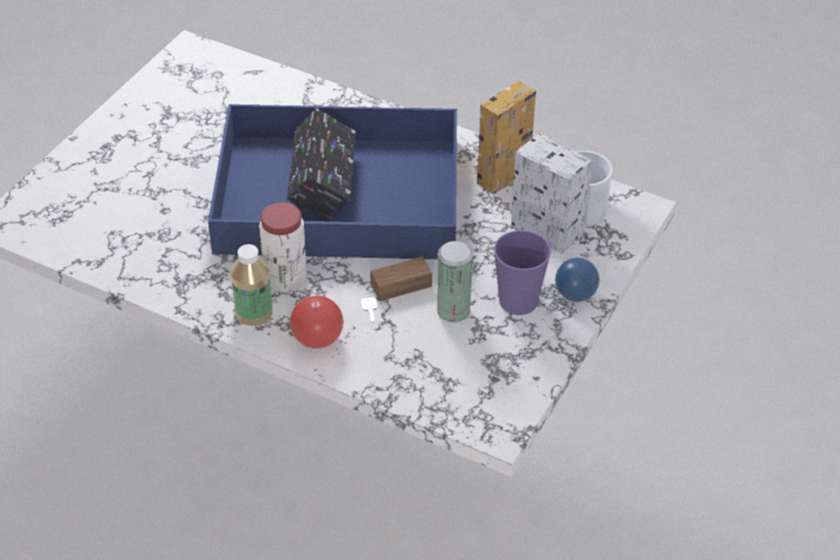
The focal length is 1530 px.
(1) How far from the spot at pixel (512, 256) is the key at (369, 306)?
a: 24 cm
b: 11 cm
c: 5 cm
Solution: a: 24 cm
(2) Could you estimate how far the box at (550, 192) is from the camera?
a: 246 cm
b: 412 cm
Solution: a: 246 cm
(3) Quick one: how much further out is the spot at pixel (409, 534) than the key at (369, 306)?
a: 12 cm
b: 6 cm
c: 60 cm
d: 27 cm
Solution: c: 60 cm
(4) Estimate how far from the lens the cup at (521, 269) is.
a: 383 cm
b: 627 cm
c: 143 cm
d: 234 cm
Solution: d: 234 cm
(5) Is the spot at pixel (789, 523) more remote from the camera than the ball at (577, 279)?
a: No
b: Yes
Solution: b: Yes
